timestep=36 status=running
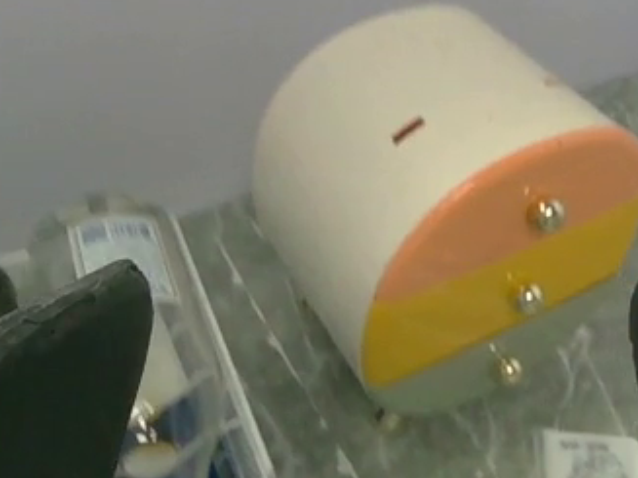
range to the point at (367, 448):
63 cm.
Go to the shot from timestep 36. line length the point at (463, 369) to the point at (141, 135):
33 cm.
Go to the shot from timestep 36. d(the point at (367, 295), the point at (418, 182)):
7 cm.
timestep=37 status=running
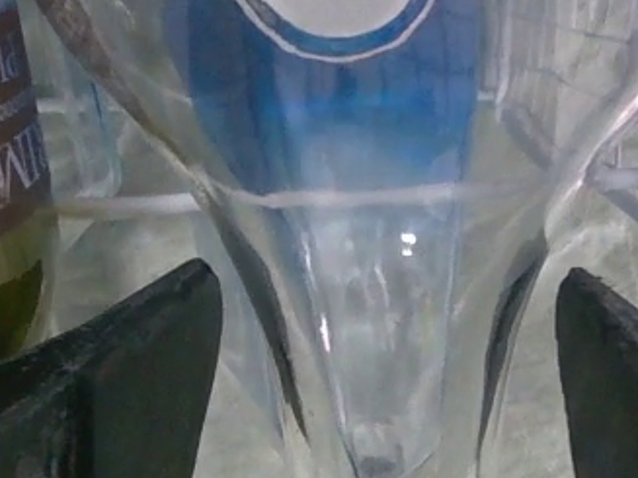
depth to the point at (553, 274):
29 cm.
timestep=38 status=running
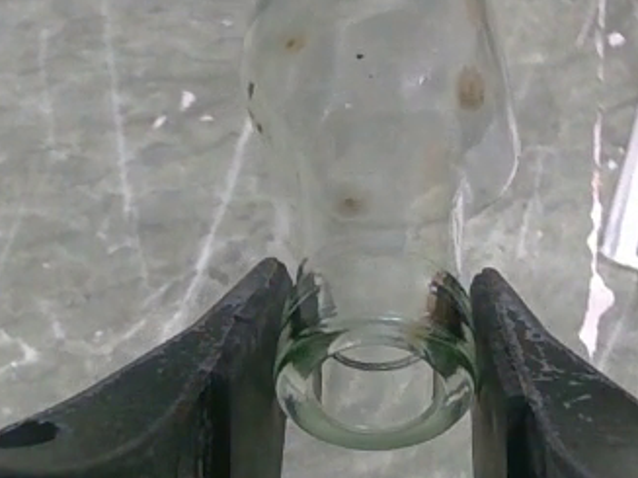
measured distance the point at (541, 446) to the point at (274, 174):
27 cm.
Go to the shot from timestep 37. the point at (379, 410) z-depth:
12 cm.
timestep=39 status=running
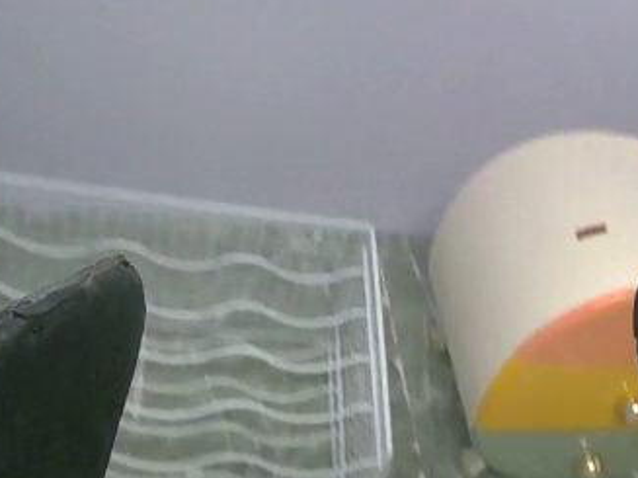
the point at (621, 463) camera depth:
68 cm.
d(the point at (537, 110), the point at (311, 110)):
22 cm.
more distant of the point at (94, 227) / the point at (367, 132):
The point at (367, 132).
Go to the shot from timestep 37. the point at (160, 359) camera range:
12 cm.
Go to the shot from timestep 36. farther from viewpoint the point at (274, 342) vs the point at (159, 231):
The point at (274, 342).
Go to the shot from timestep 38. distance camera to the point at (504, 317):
11 cm.
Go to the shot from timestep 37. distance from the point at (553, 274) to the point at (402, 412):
18 cm.
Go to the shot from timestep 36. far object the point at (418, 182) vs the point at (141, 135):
The point at (141, 135).
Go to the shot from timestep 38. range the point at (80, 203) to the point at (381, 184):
19 cm.
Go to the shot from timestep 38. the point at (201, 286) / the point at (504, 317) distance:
23 cm.
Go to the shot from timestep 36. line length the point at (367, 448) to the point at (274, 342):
12 cm.
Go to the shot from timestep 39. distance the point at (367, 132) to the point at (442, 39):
12 cm.
